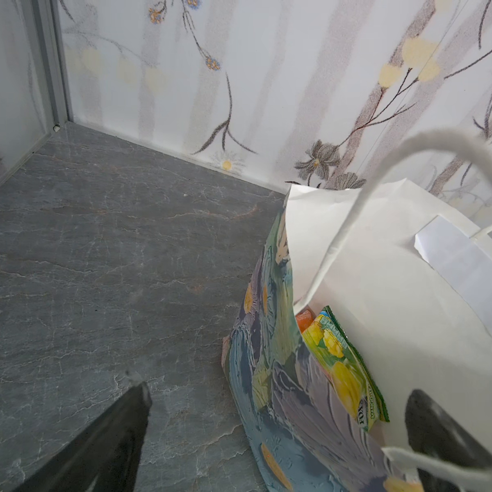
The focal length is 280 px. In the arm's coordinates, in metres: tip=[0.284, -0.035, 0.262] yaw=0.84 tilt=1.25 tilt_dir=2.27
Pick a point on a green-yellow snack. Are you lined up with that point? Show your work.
Green-yellow snack: pixel (343, 366)
Going straight down, the gripper lands at: (173, 480)
Gap right in the picture: about 0.146 m
Gap up in the picture: about 0.087 m
Picture right, in the arm's axes = (cos(yaw), sin(yaw)) = (cos(0.84), sin(0.84)) = (0.667, 0.745)
Picture up, in the arm's axes = (-sin(yaw), cos(yaw)) = (-0.745, 0.667)
Move = gap right * picture right + gap up * picture up = 0.146 * (0.667, 0.745) + 0.087 * (-0.745, 0.667) = (0.033, 0.167) m
New position = tip + move = (0.284, -0.035) + (0.033, 0.167) = (0.317, 0.132) m
Distance to move = sqrt(0.033^2 + 0.167^2) = 0.170 m
Lined up (within 0.02 m)? 0.170 >= 0.02, so no
